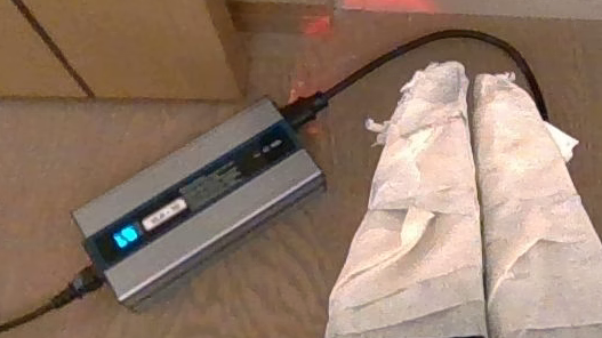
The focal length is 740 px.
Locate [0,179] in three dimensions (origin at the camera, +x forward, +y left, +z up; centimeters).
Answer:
(81.6, 30.8, -0.9)

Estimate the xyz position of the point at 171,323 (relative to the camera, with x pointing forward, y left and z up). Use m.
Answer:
(0.738, 0.120, -0.146)

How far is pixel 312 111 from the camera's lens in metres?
0.783

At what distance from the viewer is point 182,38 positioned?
2.260 ft

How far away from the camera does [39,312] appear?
74.1cm

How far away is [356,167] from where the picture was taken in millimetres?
773

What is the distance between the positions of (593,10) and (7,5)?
1.950ft

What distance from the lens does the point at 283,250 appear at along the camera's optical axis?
2.468ft

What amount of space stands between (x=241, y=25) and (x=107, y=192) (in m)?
0.241

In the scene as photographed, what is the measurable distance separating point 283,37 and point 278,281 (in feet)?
0.913

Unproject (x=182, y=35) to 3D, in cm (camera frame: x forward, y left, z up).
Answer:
(68.5, 10.5, 12.1)

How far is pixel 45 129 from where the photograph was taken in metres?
0.832

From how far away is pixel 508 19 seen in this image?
82.1cm

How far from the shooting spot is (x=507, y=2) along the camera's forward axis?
806 mm

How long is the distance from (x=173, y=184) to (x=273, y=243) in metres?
0.114

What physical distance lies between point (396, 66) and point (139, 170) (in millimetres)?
293

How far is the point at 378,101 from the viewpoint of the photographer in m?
0.796

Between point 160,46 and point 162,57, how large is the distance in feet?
0.066
